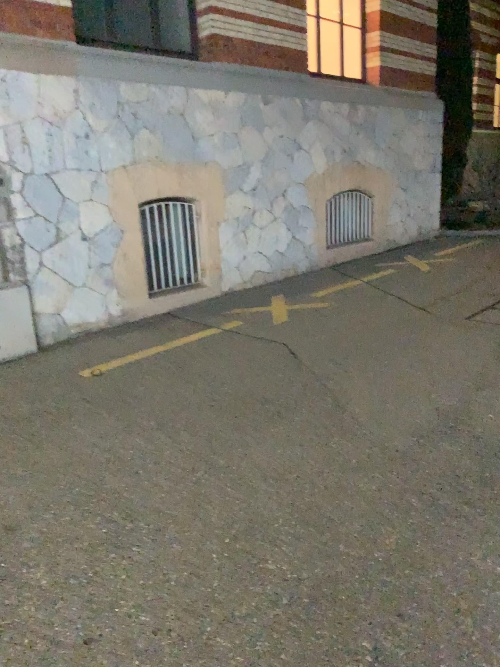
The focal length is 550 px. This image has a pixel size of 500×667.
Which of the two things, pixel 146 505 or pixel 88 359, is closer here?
pixel 146 505

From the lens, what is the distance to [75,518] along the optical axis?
260cm

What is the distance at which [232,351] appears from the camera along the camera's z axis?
15.6 feet

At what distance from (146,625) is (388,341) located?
10.7ft

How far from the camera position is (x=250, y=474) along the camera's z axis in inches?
113

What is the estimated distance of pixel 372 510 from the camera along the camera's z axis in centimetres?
252

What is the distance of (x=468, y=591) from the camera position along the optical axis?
2020 mm

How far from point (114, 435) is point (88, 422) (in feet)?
1.01

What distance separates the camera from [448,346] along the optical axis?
448cm

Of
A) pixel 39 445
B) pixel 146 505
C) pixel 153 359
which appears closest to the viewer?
pixel 146 505

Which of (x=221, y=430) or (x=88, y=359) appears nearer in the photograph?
(x=221, y=430)

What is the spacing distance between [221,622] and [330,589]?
1.39ft

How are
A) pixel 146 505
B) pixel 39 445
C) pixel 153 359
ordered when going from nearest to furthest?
pixel 146 505, pixel 39 445, pixel 153 359

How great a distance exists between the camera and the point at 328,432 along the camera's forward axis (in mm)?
3277

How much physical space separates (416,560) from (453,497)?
493 mm

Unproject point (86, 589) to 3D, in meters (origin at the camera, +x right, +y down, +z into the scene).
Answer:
(-0.63, 1.02, 2.15)

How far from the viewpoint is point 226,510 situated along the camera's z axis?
2.59 meters

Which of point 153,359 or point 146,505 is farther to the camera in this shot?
point 153,359

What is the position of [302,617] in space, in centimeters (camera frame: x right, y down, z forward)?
(19, 103, 196)

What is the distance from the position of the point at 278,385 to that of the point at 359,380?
1.92 feet

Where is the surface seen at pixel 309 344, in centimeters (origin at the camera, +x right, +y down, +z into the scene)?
(53, 15, 479)

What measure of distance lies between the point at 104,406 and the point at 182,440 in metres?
0.85

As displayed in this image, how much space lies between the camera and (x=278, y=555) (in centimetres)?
227
